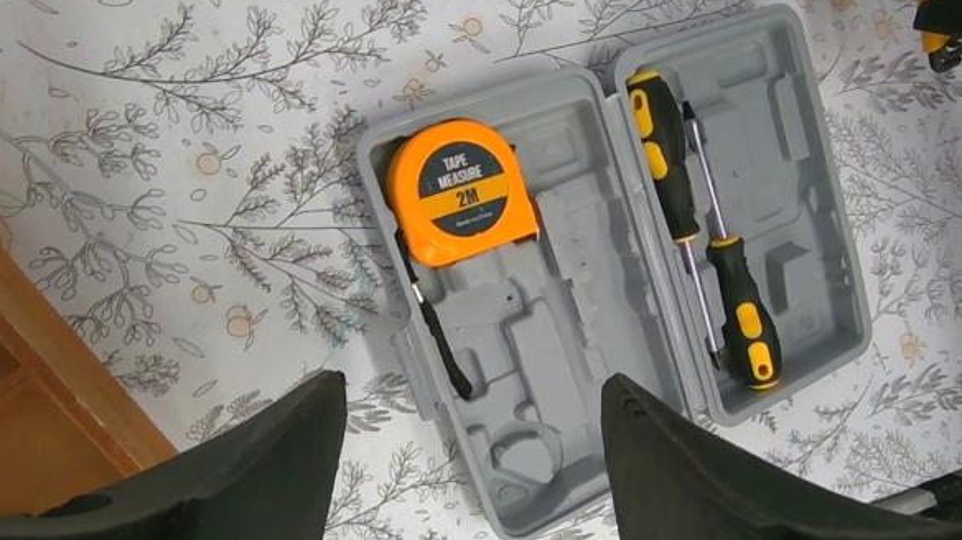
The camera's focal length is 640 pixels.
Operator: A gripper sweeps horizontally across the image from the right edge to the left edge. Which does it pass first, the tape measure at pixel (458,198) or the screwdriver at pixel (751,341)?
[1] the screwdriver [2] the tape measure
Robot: [1] the screwdriver
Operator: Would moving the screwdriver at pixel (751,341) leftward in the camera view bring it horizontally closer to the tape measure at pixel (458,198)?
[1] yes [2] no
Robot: [1] yes
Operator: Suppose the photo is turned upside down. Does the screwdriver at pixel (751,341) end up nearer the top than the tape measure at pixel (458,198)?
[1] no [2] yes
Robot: [2] yes
